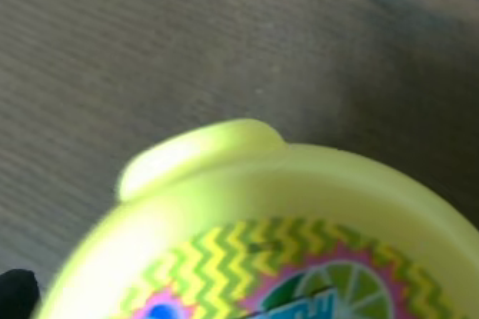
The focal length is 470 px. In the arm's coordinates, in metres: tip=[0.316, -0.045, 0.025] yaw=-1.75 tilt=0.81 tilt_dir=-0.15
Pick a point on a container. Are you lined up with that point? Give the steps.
Container: at (276, 269)
Going straight down, the gripper lands at: (244, 297)
Offset right in the image ≈ 0.006 m
Offset up in the image ≈ 0.003 m
Image right, in the arm's axes = (cos(yaw), sin(yaw)) = (cos(-1.75), sin(-1.75)) = (-0.178, -0.984)
Image up, in the arm's axes = (-sin(yaw), cos(yaw)) = (0.984, -0.178)
Move = offset right · image right + offset up · image up = 0.006 · (-0.178, -0.984) + 0.003 · (0.984, -0.178) = (0.002, -0.006) m
Target = tip + move = (0.316, -0.045) + (0.002, -0.006) = (0.318, -0.051) m
Length of the move = √(0.002² + (-0.006)²) = 0.006 m
Lined up (within 0.02 m)? 0.006 < 0.02, so yes
